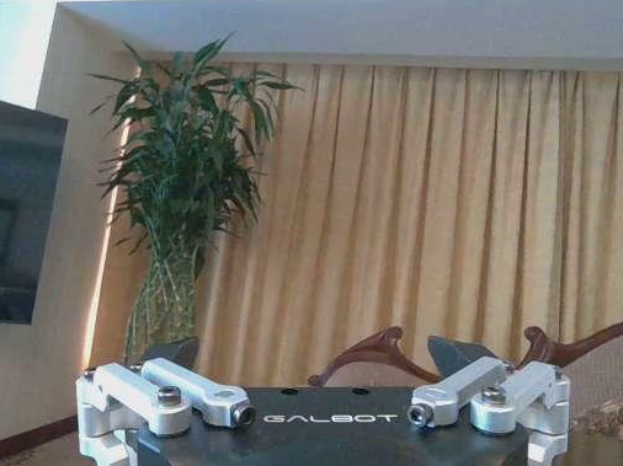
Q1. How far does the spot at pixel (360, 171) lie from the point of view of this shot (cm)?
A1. 277.6 cm

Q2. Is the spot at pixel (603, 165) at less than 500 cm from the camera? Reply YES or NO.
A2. YES

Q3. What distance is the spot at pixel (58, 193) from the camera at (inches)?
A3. 98.8 in

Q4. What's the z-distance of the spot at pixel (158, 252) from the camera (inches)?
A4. 84.0 in

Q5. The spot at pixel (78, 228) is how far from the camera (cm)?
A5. 268.5 cm

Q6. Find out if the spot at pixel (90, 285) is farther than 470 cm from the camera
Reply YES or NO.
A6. NO

